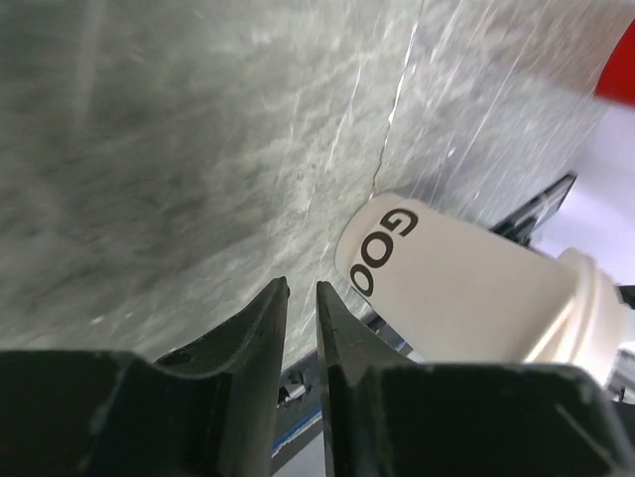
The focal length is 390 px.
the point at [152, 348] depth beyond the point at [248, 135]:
1 inch
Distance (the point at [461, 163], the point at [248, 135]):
8 inches
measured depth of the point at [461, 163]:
12 inches
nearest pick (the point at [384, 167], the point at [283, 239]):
The point at [283, 239]
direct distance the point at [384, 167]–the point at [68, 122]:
6 inches
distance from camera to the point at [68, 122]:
4 inches
